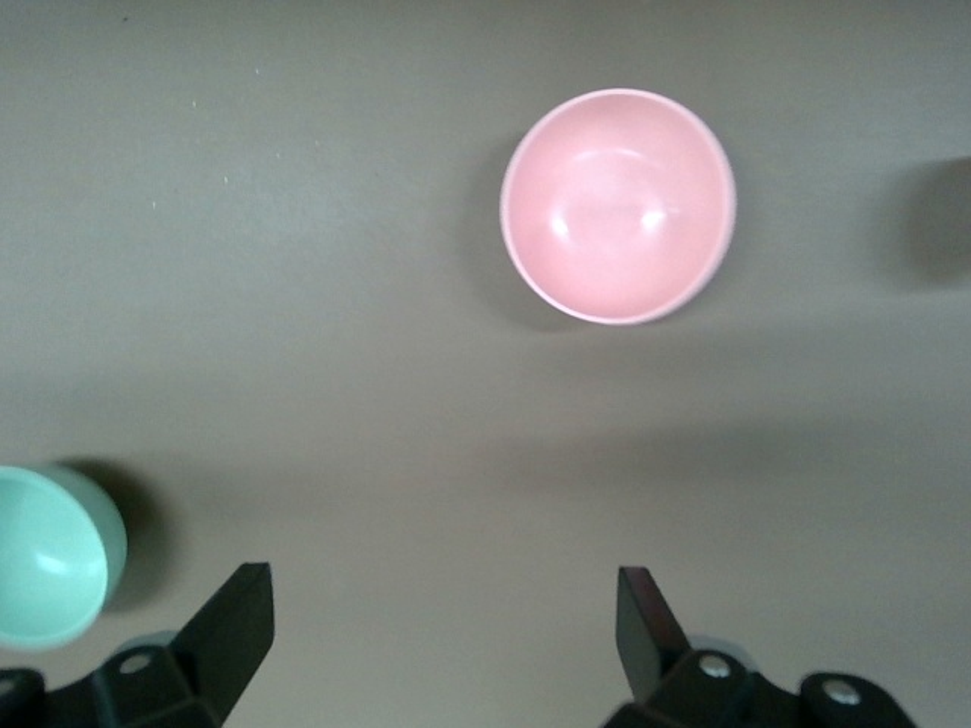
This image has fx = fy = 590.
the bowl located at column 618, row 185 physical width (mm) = 138
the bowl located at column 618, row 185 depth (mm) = 383
